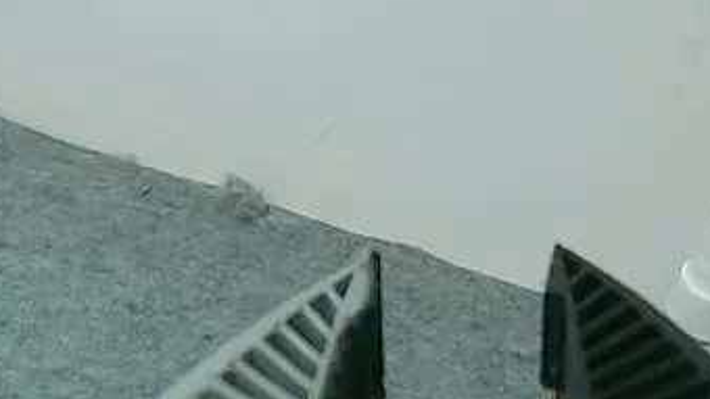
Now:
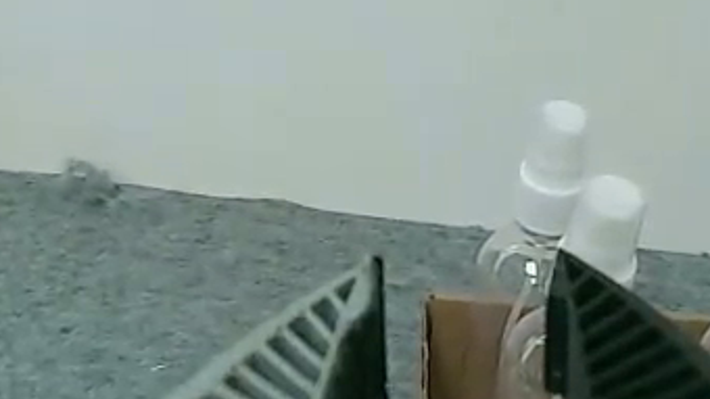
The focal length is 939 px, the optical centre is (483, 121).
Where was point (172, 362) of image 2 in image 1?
hidden
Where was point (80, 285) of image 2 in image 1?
[224, 296]
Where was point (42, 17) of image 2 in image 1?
[233, 40]
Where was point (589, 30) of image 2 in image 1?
out of view
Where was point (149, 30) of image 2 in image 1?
[326, 67]
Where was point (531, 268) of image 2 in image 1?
hidden
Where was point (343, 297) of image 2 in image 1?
on the gripper
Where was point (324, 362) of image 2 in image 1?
on the gripper
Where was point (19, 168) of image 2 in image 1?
[183, 173]
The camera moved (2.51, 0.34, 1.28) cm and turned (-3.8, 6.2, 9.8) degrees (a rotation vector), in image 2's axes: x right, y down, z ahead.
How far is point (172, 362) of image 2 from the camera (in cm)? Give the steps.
Match in image 1: hidden, so can't triangulate
Depth ~ 38.9 cm
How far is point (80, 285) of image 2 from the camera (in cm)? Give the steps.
Match in image 1: (224, 296)
Lens distortion: small
Without the rotation = (224, 296) rotated by (3.8, -6.2, -9.8) degrees = (145, 289)
Parallax in x = 145 - 80 = 65 px
Pixels from centre = 145 - 483 = -338 px
Depth = (focal length * move right - pixels from centre * move ahead) / parallax = (939 * 2.51 - (-338) * 1.28) / 65 = (2356.89 - (-432.64)) / 65 = 2789.53 / 65 = 42.9 cm
